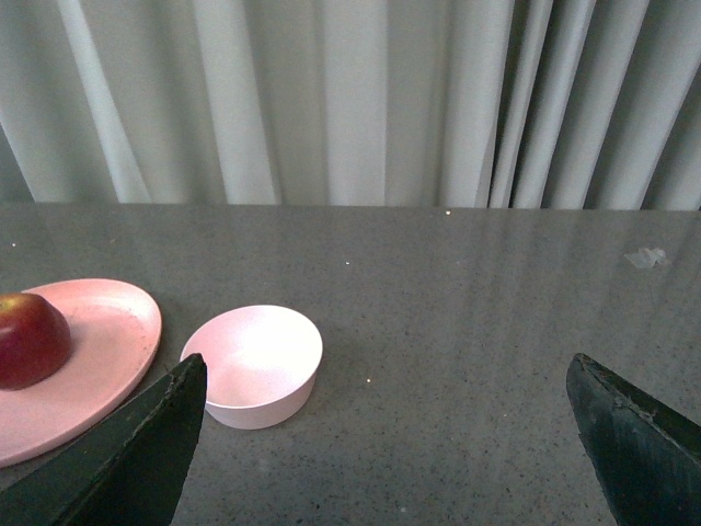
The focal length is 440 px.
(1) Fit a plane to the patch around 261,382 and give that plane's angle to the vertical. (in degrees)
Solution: 89
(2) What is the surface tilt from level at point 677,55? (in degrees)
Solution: 84
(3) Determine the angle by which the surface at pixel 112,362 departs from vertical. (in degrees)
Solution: 89
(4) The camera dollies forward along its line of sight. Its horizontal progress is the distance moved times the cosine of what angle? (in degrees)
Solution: 31
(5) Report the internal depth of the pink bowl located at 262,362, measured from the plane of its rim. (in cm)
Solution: 3.9
